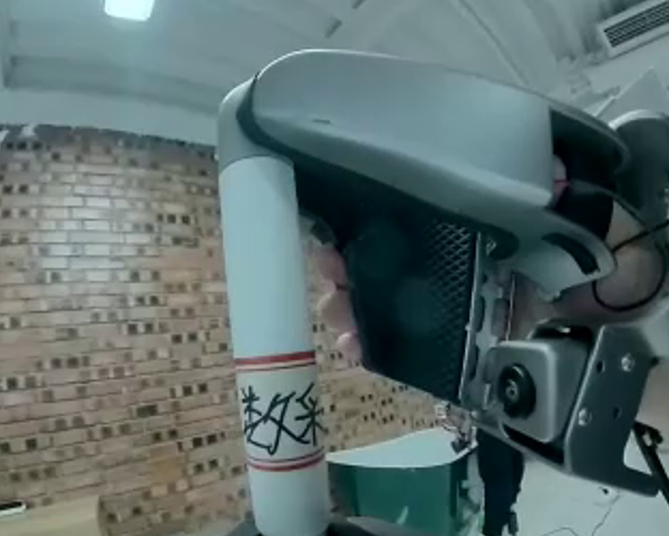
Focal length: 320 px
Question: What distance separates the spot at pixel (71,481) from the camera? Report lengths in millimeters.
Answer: About 819 millimeters from the camera.

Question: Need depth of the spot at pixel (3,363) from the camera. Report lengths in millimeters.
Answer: 821 millimeters or so.

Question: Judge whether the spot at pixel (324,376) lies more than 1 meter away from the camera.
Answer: Yes.

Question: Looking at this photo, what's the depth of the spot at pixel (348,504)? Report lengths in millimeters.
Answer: Around 1365 millimeters.

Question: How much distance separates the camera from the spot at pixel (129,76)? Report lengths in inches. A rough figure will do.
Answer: Roughly 63 inches.

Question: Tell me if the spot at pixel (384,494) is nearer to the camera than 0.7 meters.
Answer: No.

